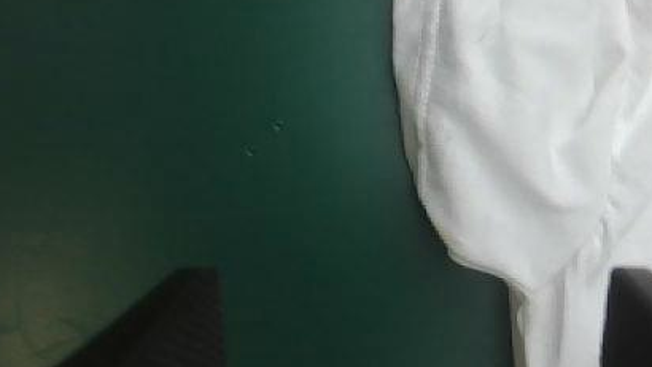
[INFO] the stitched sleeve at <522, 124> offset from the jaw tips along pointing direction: 0.148 meters
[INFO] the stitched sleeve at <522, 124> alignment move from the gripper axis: right 0.037 meters; down 0.025 meters
